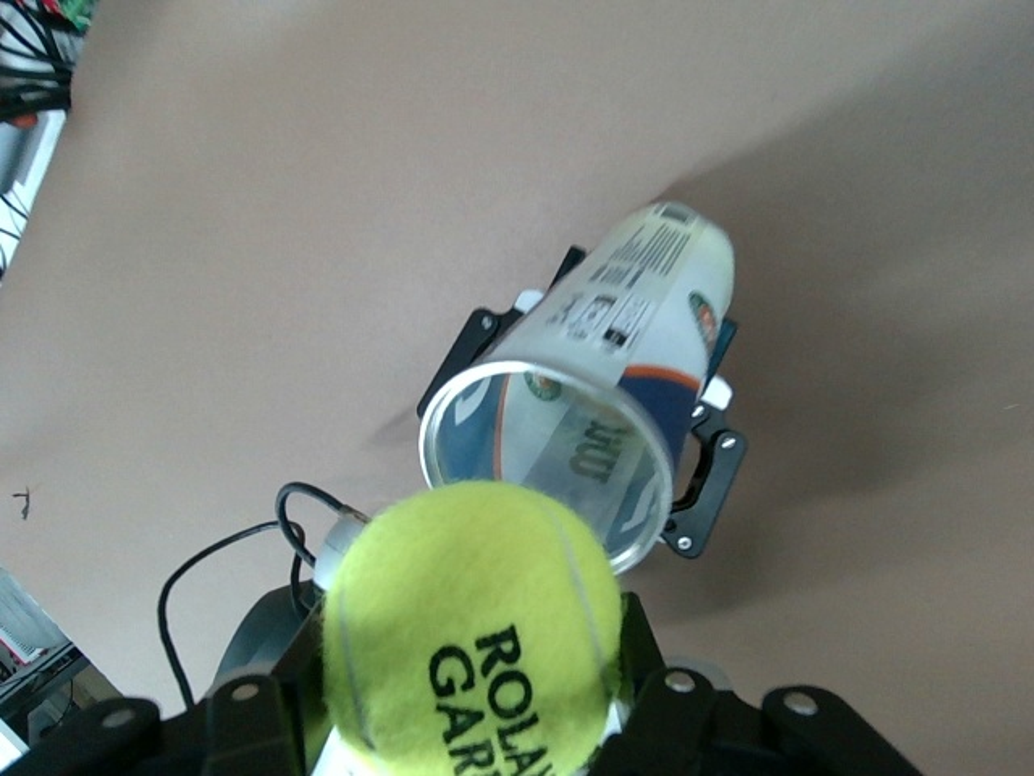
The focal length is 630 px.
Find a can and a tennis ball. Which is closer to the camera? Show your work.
Can: pixel (575, 408), depth: about 18.6 cm
Tennis ball: pixel (472, 607), depth: about 11.7 cm
Depths: 11.7 < 18.6
Closer: tennis ball
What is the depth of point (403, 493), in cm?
50.2
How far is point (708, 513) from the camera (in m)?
0.255
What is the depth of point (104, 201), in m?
0.504
